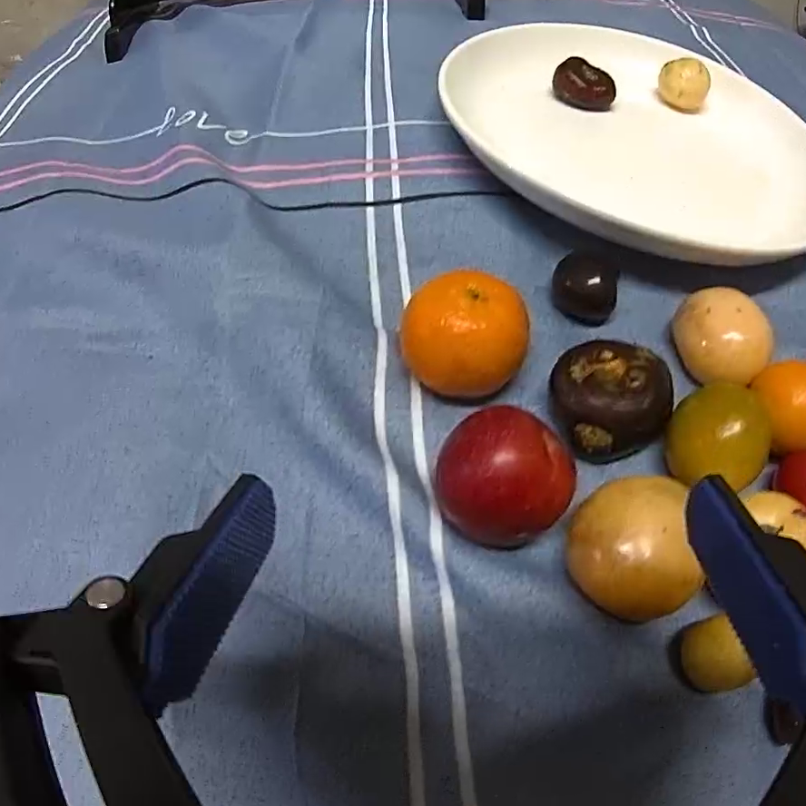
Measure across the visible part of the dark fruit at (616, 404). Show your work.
True size ≈ 4.3 cm
Endpoints: (588, 342), (637, 449)
Size in the image = √((637 − 588)² + (449 − 342)²) = 118 px
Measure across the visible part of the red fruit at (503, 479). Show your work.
True size ≈ 4.0 cm
Endpoints: (454, 430), (549, 525)
Size in the image = √((549 − 454)² + (525 − 430)²) = 134 px
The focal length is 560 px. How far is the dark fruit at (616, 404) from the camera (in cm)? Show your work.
Distance from the camera = focal length × true size / size in the image = 560 × 4.3 / 118 = 20.4 cm
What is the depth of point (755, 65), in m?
0.442
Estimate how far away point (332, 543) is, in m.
0.164
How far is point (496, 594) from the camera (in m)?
0.158
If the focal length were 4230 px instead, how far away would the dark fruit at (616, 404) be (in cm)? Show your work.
Distance from the camera = focal length × true size / size in the image = 4230 × 4.3 / 118 = 154.1 cm
